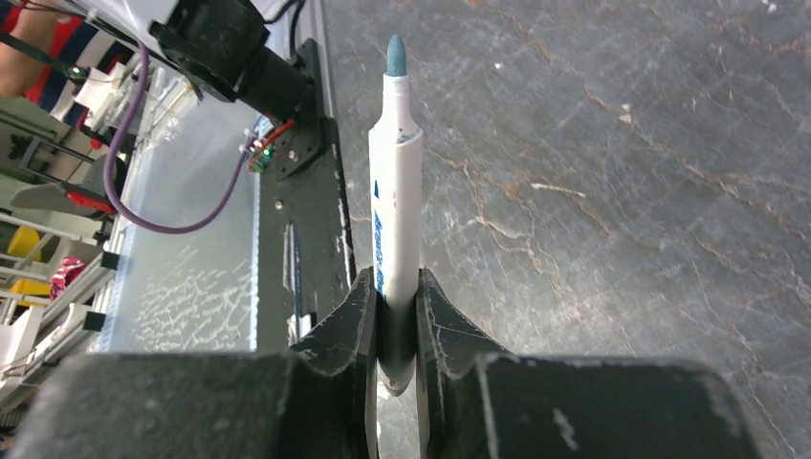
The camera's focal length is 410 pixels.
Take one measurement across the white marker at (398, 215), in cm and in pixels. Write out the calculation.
Real size ≈ 1.3 cm
Edge pixels: (371, 215), (420, 215)
Size in pixels = 420 − 371 = 49 px
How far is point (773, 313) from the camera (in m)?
0.162
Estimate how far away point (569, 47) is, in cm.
26.9
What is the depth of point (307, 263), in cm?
36.2
